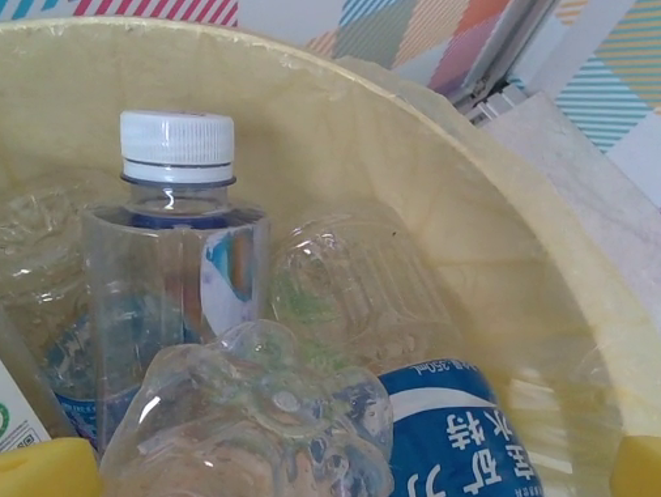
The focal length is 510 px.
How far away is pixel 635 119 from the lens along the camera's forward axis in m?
0.542

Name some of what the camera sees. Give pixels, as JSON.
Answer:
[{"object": "round pale yellow bin", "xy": [397, 166]}]

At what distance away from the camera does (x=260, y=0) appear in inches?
11.82

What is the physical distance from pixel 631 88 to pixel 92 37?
21.36 inches

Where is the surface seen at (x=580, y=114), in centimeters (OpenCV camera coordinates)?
(29.2, -15.6, 59.1)

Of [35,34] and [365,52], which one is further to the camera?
[365,52]

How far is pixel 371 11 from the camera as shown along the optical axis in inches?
15.11

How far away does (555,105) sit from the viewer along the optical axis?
610 mm

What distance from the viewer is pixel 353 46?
40.7cm

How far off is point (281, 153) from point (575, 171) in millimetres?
473

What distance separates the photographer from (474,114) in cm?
59.9

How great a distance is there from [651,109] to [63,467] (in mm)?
608

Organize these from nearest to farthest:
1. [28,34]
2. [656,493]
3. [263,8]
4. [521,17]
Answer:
[656,493]
[28,34]
[263,8]
[521,17]

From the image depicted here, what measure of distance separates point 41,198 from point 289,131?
0.356ft

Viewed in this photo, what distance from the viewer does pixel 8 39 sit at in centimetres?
16.4

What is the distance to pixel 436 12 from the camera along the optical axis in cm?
45.4

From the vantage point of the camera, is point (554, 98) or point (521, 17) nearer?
point (521, 17)

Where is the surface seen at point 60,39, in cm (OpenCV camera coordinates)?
(-8.6, -6.6, 16.8)
